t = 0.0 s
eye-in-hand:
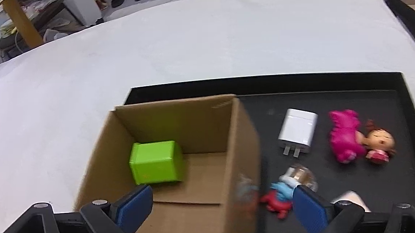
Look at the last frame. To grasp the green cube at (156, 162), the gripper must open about 6.5 centimetres.
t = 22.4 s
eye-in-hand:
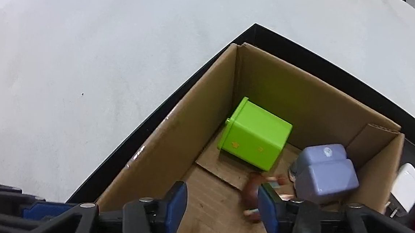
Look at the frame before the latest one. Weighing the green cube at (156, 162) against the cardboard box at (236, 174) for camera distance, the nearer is the cardboard box.
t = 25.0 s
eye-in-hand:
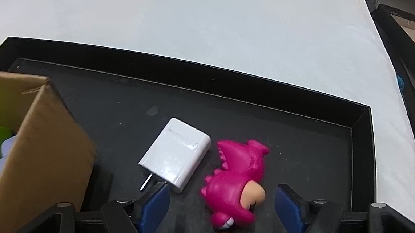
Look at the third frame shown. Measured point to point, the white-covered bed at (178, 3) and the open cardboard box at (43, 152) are 30.2 centimetres apart.
